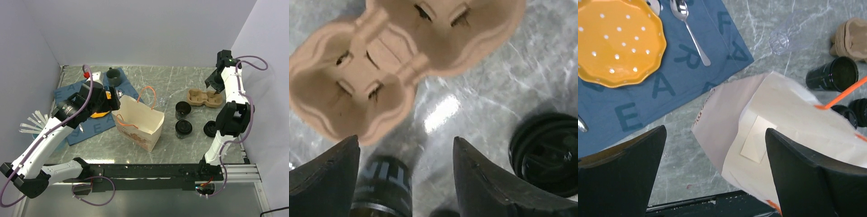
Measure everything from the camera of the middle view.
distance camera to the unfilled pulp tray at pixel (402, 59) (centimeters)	23
